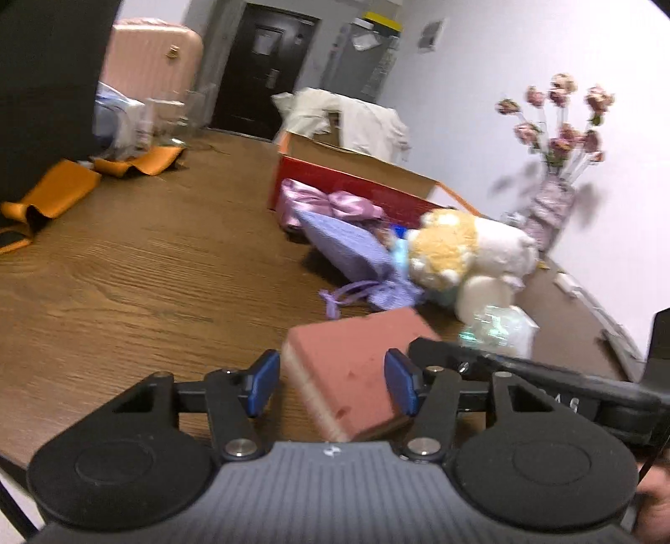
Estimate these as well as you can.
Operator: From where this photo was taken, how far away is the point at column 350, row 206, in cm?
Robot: 34.1 centimetres.
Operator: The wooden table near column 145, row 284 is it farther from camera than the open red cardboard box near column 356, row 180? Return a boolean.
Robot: False
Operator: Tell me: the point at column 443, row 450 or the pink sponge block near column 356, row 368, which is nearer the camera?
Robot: The point at column 443, row 450.
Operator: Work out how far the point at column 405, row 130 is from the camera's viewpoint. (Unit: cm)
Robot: 123.1 centimetres.
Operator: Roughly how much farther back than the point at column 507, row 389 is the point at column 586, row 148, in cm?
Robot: 51.8 centimetres.
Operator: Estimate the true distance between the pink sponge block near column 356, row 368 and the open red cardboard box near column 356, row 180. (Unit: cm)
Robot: 26.2 centimetres.
